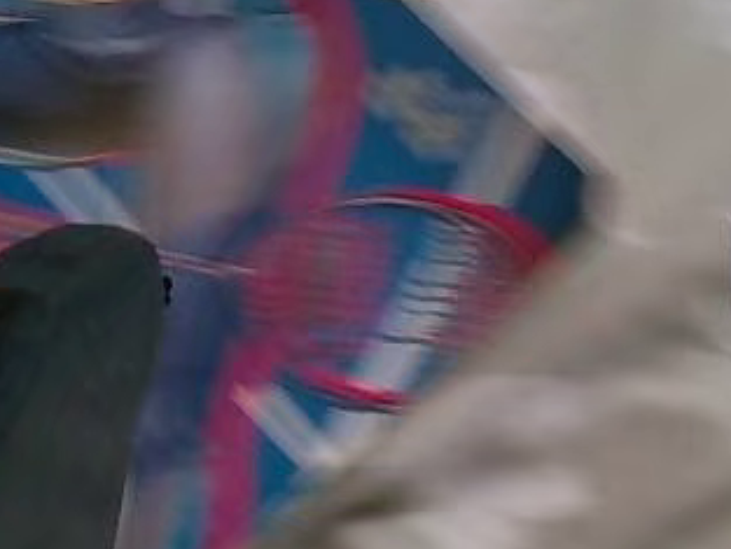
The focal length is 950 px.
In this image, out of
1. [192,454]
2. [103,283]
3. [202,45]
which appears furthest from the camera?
[202,45]

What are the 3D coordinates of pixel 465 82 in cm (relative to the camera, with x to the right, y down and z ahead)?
(1.8, -3.5, 17.0)

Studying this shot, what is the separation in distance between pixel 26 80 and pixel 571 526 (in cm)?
12.2

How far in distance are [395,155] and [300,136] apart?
17 mm

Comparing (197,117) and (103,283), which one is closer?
(103,283)

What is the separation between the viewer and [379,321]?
0.507 ft

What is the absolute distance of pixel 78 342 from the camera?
0.247 ft

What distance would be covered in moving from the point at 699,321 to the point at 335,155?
0.076 m

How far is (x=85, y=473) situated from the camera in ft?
0.259

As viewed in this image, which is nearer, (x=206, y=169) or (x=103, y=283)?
(x=103, y=283)

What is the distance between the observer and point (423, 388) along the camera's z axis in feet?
0.498

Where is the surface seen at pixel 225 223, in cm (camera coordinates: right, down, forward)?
(-2.3, -0.8, 15.9)

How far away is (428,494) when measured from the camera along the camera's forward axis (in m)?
0.159

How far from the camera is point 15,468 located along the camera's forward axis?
6.5cm

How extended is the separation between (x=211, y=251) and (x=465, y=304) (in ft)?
0.141

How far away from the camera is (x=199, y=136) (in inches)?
6.45

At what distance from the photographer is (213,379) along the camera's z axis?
150mm

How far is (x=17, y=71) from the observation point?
0.165 metres

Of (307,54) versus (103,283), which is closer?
(103,283)

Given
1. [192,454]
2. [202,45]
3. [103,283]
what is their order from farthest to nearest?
[202,45] > [192,454] > [103,283]

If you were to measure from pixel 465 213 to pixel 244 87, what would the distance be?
0.147 feet

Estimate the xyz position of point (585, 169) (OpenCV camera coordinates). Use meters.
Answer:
(0.040, -0.019, 0.168)
